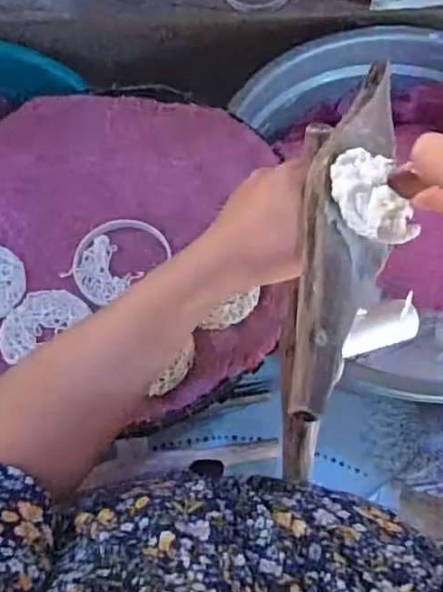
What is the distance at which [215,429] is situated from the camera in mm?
674

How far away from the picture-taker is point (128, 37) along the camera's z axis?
787 mm

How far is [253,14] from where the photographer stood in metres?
0.797

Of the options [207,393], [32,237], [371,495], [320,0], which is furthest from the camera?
[320,0]

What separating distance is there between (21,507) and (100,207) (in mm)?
339

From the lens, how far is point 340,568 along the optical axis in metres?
0.299

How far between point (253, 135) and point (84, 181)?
0.562ft

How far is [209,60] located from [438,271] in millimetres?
379

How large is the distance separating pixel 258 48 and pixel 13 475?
2.064 feet

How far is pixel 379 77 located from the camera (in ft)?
1.367

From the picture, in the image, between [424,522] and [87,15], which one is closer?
[424,522]

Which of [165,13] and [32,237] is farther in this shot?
[165,13]

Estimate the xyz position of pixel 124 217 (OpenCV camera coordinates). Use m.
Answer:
(-0.092, -0.075, 0.588)

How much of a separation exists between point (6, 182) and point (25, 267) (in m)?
0.093

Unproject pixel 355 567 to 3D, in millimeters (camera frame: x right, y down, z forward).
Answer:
(68, 139, 308)

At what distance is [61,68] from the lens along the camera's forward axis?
2.335ft

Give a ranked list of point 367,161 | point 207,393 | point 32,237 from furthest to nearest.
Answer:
point 32,237
point 207,393
point 367,161

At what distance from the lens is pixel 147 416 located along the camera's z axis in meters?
0.489

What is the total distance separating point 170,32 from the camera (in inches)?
31.14

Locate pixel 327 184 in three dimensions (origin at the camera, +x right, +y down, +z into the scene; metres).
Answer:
(0.058, -0.060, 0.337)

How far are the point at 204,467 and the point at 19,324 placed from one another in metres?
0.210

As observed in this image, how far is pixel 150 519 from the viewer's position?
1.081 ft
